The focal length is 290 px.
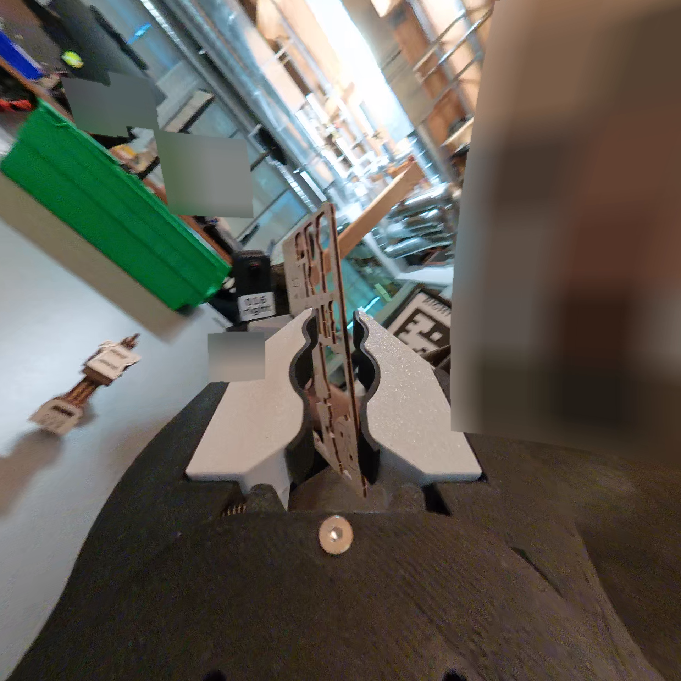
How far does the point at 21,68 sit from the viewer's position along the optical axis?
1879 millimetres

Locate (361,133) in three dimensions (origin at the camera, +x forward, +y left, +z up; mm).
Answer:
(3613, -271, 2622)

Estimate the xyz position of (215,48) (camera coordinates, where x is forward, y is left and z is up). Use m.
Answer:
(4.118, 1.802, 4.215)

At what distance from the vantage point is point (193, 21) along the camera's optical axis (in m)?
4.015

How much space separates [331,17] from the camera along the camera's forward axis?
2160 mm

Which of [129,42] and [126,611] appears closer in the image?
[126,611]

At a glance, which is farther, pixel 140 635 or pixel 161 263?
pixel 161 263

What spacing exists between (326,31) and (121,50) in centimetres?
426.1

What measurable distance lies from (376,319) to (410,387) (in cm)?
418.8

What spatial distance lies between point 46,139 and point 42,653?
549mm

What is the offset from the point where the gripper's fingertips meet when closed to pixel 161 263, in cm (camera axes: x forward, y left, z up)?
(27.8, 27.0, 10.2)

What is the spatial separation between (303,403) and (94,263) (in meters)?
0.431

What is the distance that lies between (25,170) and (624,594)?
2.297 feet

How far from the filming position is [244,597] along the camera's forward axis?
4.3 cm

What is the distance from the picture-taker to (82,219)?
15.55 inches

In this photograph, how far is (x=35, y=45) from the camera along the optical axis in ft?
7.740

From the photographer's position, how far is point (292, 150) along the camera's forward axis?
15.564 feet

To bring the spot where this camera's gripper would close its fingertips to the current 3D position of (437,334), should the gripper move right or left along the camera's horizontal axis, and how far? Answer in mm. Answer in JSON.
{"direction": "right", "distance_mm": 281}

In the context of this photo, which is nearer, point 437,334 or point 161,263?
point 161,263

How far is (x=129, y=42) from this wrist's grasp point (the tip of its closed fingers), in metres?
7.501

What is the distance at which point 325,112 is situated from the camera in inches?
157.07

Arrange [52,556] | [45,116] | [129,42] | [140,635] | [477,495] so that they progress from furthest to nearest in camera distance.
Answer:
[129,42] → [45,116] → [52,556] → [477,495] → [140,635]

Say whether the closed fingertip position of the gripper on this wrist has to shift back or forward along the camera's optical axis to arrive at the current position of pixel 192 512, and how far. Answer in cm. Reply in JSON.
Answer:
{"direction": "back", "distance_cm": 9.6}

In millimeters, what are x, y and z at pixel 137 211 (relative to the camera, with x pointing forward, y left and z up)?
(404, 287, 183)

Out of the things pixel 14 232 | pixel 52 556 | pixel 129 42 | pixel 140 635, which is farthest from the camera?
pixel 129 42

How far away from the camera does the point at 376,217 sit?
3032 millimetres

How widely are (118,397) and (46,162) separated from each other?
38.3 centimetres
